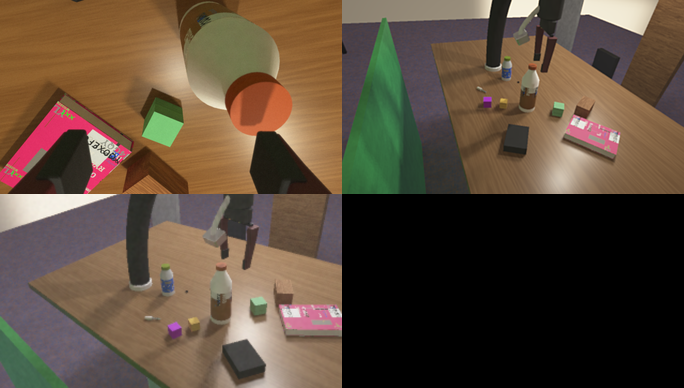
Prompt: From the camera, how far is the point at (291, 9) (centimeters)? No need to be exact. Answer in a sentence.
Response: It's 29 cm away.

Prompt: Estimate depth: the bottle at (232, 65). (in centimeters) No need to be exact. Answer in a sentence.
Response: I'd estimate 14 cm.

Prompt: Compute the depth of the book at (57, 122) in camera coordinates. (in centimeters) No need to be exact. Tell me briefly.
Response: 32 cm.

